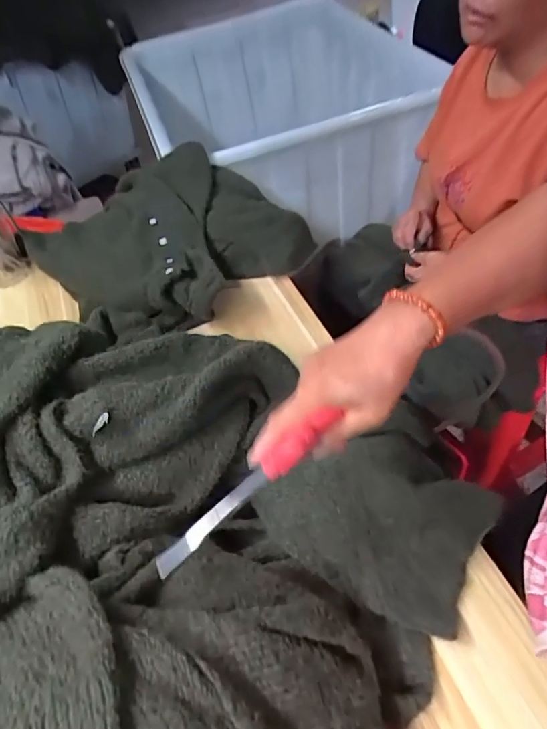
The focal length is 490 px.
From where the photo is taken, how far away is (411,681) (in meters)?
0.476

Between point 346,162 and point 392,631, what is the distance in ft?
3.454

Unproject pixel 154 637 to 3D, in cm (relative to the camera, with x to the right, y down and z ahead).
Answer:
(-8.5, 19.6, 35.3)

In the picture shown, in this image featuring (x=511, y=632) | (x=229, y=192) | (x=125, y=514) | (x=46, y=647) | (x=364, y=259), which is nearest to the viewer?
(x=46, y=647)

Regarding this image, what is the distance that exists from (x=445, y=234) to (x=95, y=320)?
2.121 ft

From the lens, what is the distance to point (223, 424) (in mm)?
570

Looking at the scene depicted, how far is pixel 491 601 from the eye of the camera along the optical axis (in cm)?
52.9

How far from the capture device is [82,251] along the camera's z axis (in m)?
0.928

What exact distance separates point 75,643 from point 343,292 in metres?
0.929

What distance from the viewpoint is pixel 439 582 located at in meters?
0.526

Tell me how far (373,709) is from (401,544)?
6.28 inches

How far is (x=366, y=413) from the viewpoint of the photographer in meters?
0.373

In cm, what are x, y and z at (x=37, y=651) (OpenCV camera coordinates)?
(-15.5, 18.8, 32.2)

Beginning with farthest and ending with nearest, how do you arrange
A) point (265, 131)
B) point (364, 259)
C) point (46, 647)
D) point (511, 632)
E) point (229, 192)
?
point (265, 131), point (364, 259), point (229, 192), point (511, 632), point (46, 647)

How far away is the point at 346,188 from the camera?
1304 millimetres

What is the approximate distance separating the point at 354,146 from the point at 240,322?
60.3cm

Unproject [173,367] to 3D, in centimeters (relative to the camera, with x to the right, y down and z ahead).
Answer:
(-11.7, 0.4, 57.6)

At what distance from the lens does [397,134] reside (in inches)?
46.04

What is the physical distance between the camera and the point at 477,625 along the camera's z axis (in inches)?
20.28

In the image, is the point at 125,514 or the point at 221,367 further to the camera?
the point at 221,367

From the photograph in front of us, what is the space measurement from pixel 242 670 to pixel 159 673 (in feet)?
0.225

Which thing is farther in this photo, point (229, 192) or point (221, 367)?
point (229, 192)

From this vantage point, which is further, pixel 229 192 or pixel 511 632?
pixel 229 192
